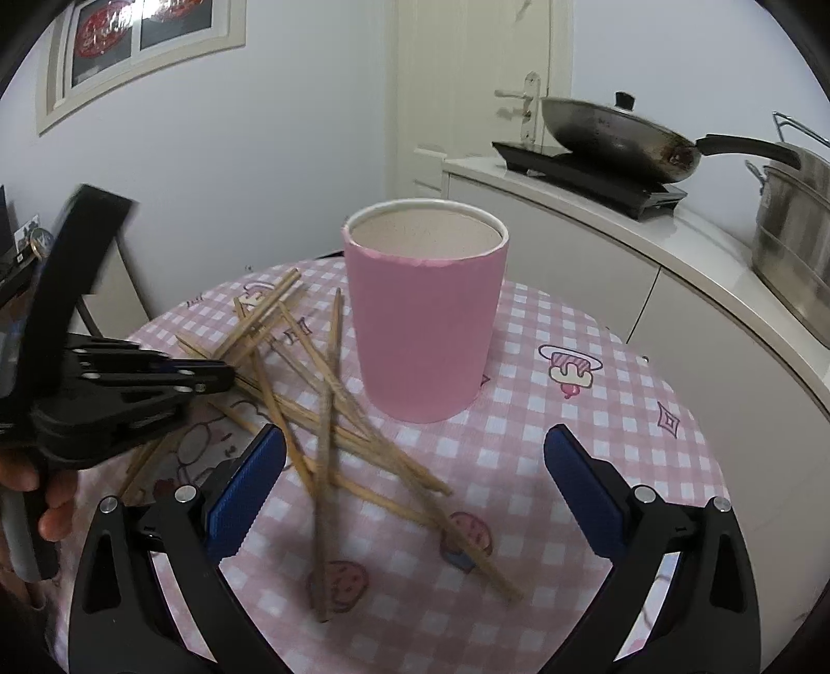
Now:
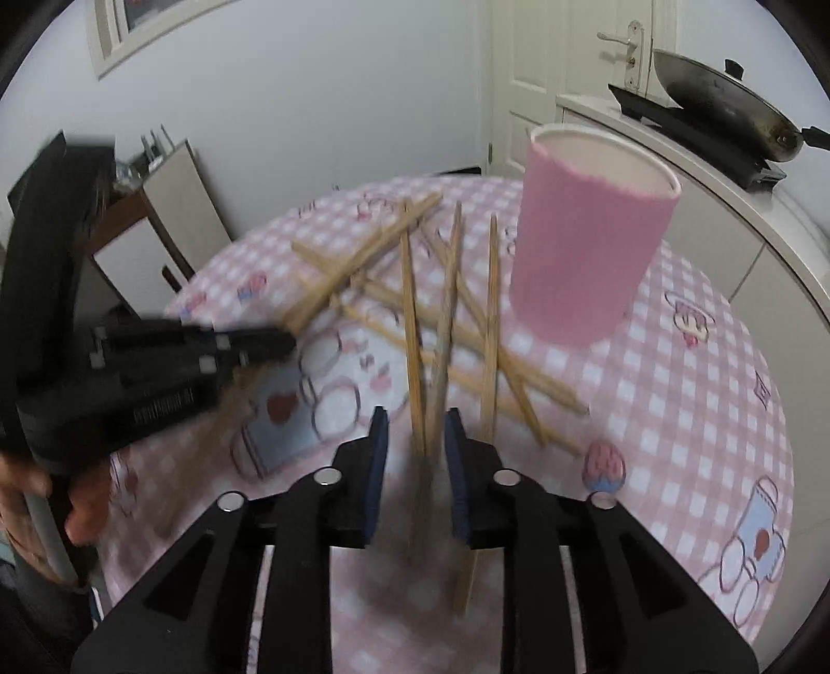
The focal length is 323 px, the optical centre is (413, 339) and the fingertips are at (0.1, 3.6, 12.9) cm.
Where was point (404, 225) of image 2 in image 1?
[257, 316]
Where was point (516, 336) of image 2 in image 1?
[366, 419]
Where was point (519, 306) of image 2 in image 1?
[367, 388]
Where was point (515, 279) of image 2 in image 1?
[360, 361]
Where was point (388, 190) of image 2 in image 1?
[266, 279]
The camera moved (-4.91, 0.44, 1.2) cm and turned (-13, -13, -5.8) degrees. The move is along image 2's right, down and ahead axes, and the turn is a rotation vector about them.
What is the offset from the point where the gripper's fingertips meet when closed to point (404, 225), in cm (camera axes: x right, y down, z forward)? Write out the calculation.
In image 1: (257, 316)
Lens distortion: too large to triangulate
Depth by eye ≈ 25.4 cm
Right of the camera ≈ -0.7 cm
Down from the camera ≈ -9.4 cm
From the fingertips = (right, down, depth) − fingertips = (-0.7, -9.4, 25.4) − (0.1, 3.6, 12.9) = (-0.8, -13.0, 12.5) cm
Is that point where the fingertips would close? no
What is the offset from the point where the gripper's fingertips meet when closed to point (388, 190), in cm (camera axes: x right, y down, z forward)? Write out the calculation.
In image 1: (266, 279)
Lens distortion: too large to triangulate
Depth by eye ≈ 31.4 cm
Right of the camera ≈ -2.6 cm
Down from the camera ≈ -15.7 cm
From the fingertips = (right, down, depth) − fingertips = (-2.6, -15.7, 31.4) − (0.1, 3.6, 12.9) = (-2.7, -19.3, 18.5) cm
Is that point where the fingertips would close? no
